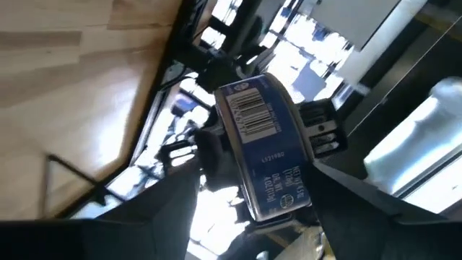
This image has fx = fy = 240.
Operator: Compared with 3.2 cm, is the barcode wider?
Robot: no
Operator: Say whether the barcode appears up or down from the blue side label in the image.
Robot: up
